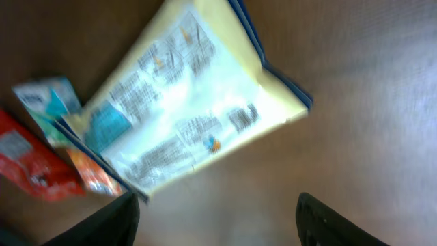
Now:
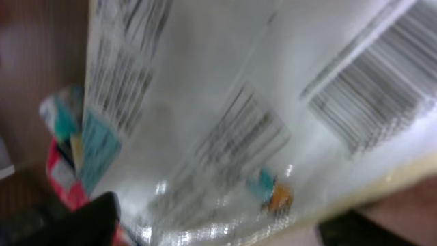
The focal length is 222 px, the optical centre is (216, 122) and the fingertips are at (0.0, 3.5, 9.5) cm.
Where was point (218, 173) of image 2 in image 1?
[190, 138]
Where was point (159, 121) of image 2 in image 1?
[160, 116]
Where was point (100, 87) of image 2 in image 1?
[124, 96]
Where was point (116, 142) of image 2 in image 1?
[129, 124]
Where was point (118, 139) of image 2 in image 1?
[131, 123]
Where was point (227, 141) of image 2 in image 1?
[195, 125]
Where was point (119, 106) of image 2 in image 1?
[136, 107]
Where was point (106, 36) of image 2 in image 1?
[137, 73]
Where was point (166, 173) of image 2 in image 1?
[159, 140]
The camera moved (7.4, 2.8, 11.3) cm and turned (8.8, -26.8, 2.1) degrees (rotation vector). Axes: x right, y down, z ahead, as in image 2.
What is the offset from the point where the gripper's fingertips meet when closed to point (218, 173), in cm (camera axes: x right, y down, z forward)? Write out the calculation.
Match in image 1: (190, 138)
Lens distortion: small
With the camera's turn undone = (190, 138) rotated by (-8.8, 26.8, -2.1) degrees = (300, 175)
Parallax in x = 300 - 218 = 82 px
Pixels from centre = 300 - 216 = 84 px
Depth = (focal length · move right - pixels from centre · move ahead) / parallax = (222 · 7.4 - 84 · 11.3) / 82 = (1642.8 - 949.2) / 82 = 693.6 / 82 = 8.5 cm
Right of the camera = (x - centre x) · depth / focal length = (218 - 216) · 8.5 / 222 = 0.1 cm
Down from the camera = (y - centre y) · depth / focal length = (173 - 122) · 8.5 / 222 = 2.0 cm
From the fingertips = (right, down, depth) - fingertips = (0.1, 2.0, 8.5) - (0.0, 3.5, 9.5) = (0.1, -1.5, -1.0) cm
If I closed now, would that point be between the fingertips? no
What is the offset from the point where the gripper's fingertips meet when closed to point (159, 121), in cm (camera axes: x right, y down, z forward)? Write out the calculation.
Match in image 1: (160, 116)
Lens distortion: small
With the camera's turn undone = (160, 116) rotated by (-8.8, 26.8, -2.1) degrees = (266, 151)
Parallax in x = 266 - 159 = 107 px
Pixels from centre = 266 - 216 = 50 px
Depth = (focal length · move right - pixels from centre · move ahead) / parallax = (222 · 7.4 - 50 · 11.3) / 107 = (1642.8 - 565) / 107 = 1077.8 / 107 = 10.1 cm
Right of the camera = (x - centre x) · depth / focal length = (159 - 216) · 10.1 / 222 = -2.6 cm
Down from the camera = (y - centre y) · depth / focal length = (121 - 122) · 10.1 / 222 = 0.0 cm
From the fingertips = (right, down, depth) - fingertips = (-2.6, 0.0, 10.1) - (0.0, 3.5, 9.5) = (-2.6, -3.5, 0.6) cm
If I closed now, would that point be between the fingertips? no
